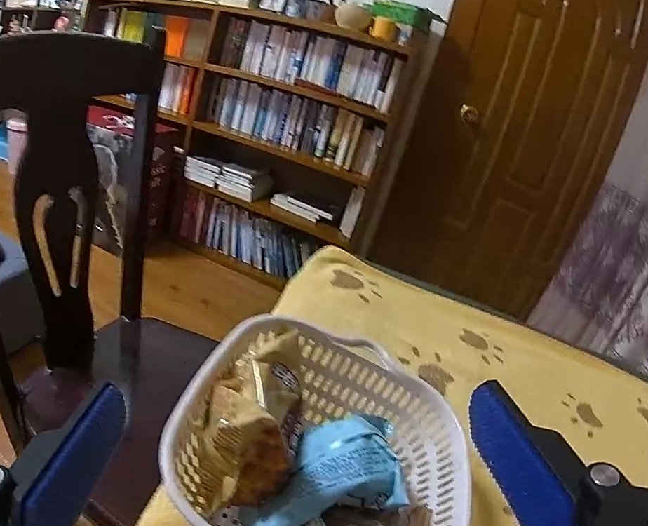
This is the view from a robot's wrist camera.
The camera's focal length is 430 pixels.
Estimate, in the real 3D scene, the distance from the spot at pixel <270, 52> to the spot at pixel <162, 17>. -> about 60.0 centimeters
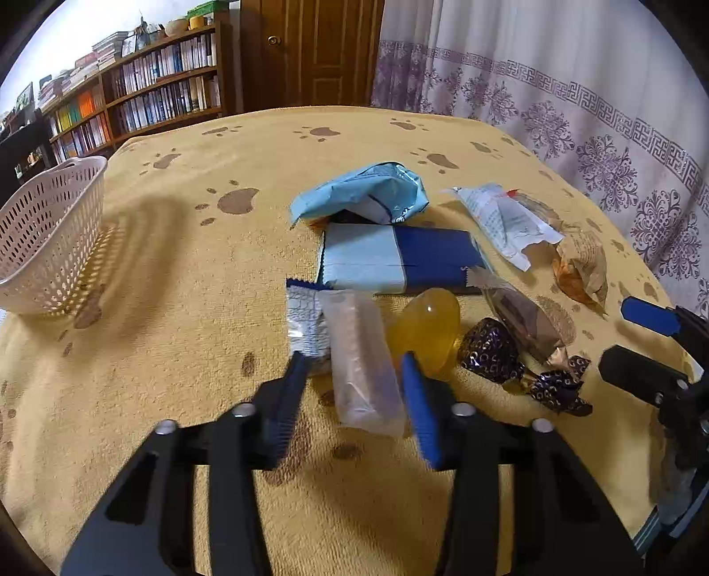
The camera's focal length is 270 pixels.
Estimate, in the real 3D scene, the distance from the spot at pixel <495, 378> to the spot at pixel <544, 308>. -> about 9.3 centimeters
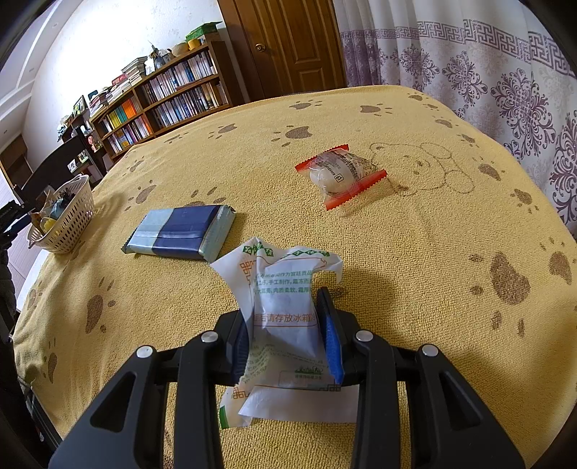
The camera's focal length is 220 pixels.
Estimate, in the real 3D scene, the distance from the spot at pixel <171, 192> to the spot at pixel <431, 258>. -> about 29.2 centimeters
